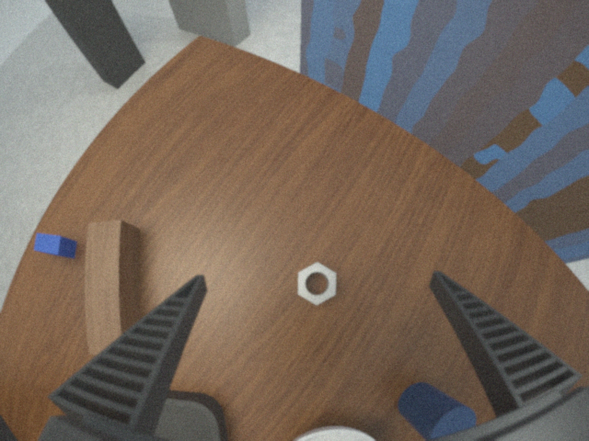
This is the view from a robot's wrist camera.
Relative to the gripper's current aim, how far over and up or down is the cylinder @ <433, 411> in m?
right by 0.10, down by 0.13

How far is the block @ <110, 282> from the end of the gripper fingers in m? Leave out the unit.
0.20

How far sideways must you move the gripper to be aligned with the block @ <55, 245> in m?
left by 0.28

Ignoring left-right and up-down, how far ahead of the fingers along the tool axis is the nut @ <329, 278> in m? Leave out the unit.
0.09

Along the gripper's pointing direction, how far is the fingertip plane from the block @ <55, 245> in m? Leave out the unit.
0.09

